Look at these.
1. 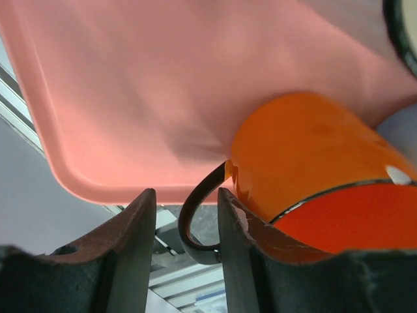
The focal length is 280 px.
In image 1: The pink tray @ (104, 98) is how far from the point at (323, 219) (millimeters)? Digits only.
143
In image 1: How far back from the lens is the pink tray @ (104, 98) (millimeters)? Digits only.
167
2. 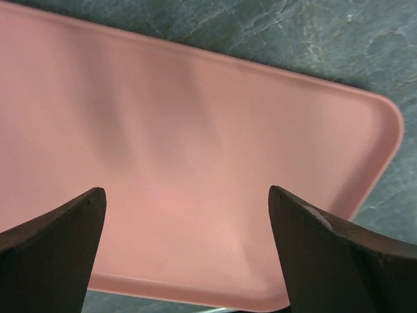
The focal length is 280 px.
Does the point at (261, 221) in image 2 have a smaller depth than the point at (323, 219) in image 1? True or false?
false
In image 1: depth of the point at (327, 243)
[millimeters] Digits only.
152
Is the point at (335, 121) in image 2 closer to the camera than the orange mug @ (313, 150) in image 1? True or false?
false
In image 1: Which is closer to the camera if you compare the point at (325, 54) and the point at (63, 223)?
point at (325, 54)
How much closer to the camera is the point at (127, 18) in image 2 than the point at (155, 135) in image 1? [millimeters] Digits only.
29
